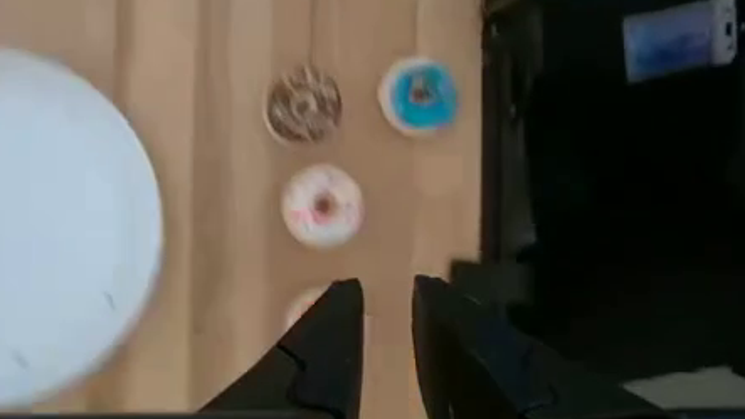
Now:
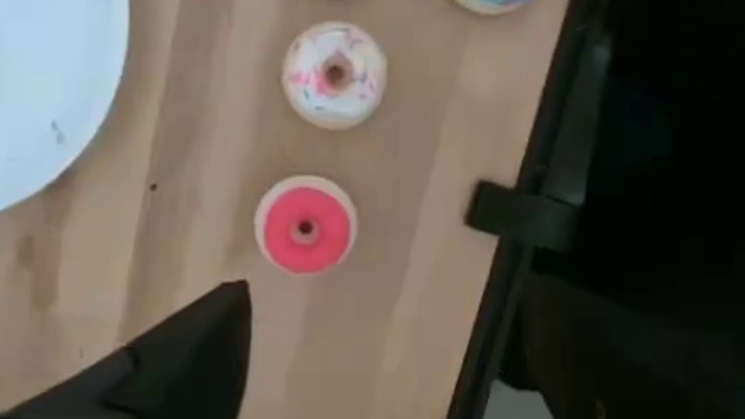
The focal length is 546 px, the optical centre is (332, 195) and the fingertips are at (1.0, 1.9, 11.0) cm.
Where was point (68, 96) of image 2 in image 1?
[115, 271]
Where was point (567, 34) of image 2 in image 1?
[488, 140]
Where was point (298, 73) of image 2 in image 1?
[296, 211]
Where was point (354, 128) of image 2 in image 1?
[347, 242]
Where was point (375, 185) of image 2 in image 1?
[373, 283]
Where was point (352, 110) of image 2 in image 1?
[343, 229]
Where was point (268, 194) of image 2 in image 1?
[288, 311]
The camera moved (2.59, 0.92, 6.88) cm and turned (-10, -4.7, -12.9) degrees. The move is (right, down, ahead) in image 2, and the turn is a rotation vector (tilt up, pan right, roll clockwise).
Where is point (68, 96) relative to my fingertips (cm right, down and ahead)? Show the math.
Match in image 1: (115, 271)
Lens distortion: small
Corrected for the turn = (115, 271) rotated by (10, 4.7, 12.9) degrees = (165, 131)
Shift in x = 165 − 68 = 97 px
Pixels from centre = 165 − 332 = -167 px
Depth = (focal length × move right − pixels from centre × move ahead) / shift = (546 × 2.59 − (-167) × 6.88) / 97 = (1414.14 − (-1148.96)) / 97 = 2563.1 / 97 = 26.4 cm
Right of the camera = (x − centre x) × depth / focal length = (68 − 332) × 26.4 / 546 = -12.8 cm
Down from the camera = (y − centre y) × depth / focal length = (96 − 195) × 26.4 / 546 = -4.8 cm
From the fingertips = (right, down, depth) − fingertips = (-12.8, -4.8, 26.4) − (1.0, 1.9, 11.0) = (-13.8, -6.7, 15.4) cm
Would the fingertips close on that exact spot? no
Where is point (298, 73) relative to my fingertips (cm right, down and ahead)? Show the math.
Match in image 1: (296, 211)
Lens distortion: small
Corrected for the turn = (296, 211) rotated by (10, 4.7, 12.9) degrees = (349, 112)
Shift in x = 349 − 298 = 51 px
Pixels from centre = 349 − 332 = 17 px
Depth = (focal length × move right − pixels from centre × move ahead) / shift = (546 × 2.59 − 17 × 6.88) / 51 = (1414.14 − 116.96) / 51 = 1297.18 / 51 = 25.4 cm
Right of the camera = (x − centre x) × depth / focal length = (298 − 332) × 25.4 / 546 = -1.6 cm
Down from the camera = (y − centre y) × depth / focal length = (73 − 195) × 25.4 / 546 = -5.7 cm
From the fingertips = (right, down, depth) − fingertips = (-1.6, -5.7, 25.4) − (1.0, 1.9, 11.0) = (-2.6, -7.6, 14.4) cm
Would the fingertips close on that exact spot? no
